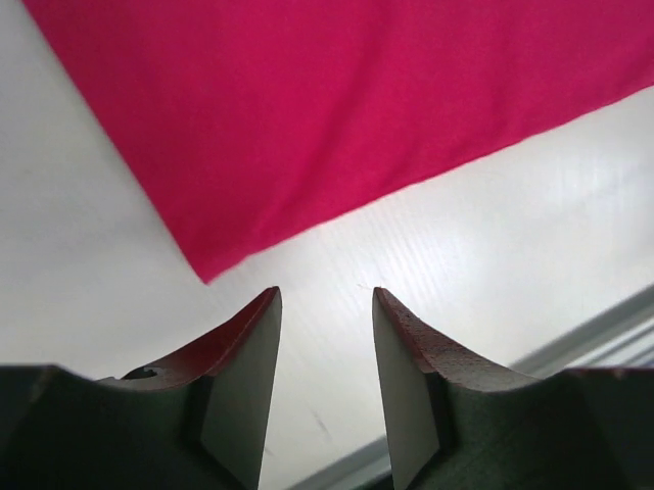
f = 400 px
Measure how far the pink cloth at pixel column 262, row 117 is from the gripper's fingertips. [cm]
Around 8.1 centimetres to the pink cloth.
